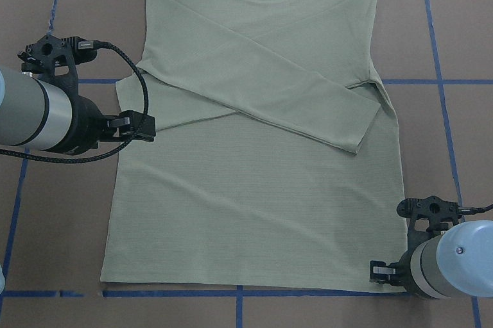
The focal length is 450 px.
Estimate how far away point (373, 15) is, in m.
0.943
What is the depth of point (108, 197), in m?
0.816
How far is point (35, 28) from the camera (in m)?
0.935
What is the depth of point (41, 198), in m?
0.813
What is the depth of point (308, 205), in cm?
81.0
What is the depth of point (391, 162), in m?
0.838
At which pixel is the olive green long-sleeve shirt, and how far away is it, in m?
(261, 126), 0.865 m
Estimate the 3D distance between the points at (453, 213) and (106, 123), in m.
0.482
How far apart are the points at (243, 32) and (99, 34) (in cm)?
30.0
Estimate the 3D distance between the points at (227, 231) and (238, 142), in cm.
16.8
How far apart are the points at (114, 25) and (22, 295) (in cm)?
54.2
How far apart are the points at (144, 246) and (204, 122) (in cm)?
25.3
